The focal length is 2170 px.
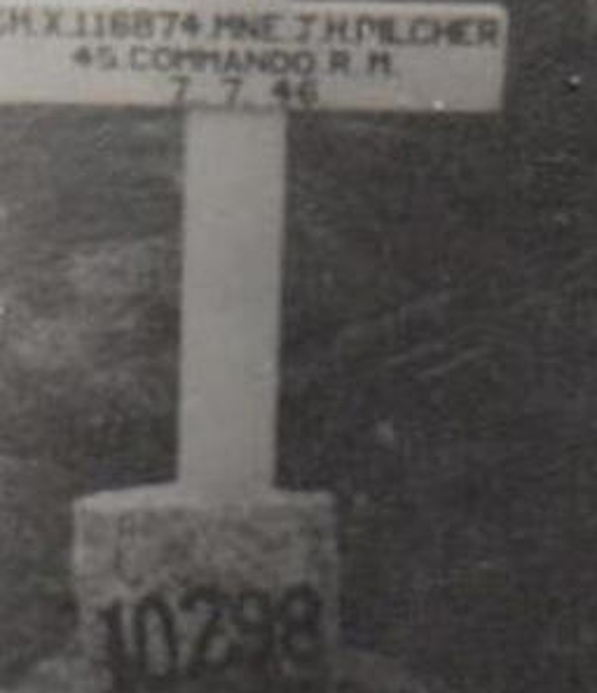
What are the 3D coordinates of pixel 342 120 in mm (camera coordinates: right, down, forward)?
(153, -775, 7434)

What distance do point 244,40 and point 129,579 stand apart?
3.36ft

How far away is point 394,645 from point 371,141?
319cm

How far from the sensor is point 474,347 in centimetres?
565

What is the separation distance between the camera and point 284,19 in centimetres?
392

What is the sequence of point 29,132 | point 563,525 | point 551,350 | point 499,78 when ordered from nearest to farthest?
point 499,78, point 563,525, point 551,350, point 29,132

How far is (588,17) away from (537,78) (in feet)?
2.16

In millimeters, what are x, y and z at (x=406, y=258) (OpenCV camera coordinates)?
(311, -254, 6273)

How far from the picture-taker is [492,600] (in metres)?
4.45

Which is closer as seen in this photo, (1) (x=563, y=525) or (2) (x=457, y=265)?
(1) (x=563, y=525)

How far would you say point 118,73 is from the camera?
12.9 feet

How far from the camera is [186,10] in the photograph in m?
3.90

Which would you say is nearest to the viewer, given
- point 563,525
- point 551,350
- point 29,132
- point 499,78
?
point 499,78

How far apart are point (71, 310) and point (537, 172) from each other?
1.85 m

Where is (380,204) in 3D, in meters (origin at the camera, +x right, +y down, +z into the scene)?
(0.25, -0.44, 6.67)

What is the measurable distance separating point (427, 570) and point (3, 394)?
129 centimetres

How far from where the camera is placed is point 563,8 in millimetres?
8786

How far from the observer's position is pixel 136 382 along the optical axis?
17.7 feet

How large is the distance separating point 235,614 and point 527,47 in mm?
4561

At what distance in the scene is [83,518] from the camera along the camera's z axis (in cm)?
406

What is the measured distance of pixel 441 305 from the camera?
5.92m

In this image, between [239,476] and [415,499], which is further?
[415,499]
